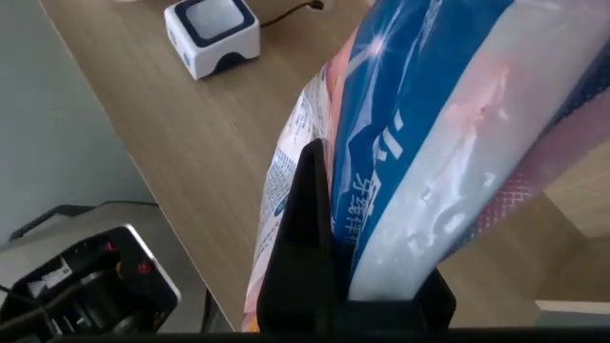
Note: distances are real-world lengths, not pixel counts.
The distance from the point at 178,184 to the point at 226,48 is 7.9 inches.
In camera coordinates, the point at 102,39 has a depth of 17.7 inches.
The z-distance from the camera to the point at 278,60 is 19.8 inches.
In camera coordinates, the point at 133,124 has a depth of 16.2 inches.
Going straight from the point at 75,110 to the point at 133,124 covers 35.5 inches.
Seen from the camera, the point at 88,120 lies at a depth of 42.7 inches.
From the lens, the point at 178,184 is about 15.6 inches away.
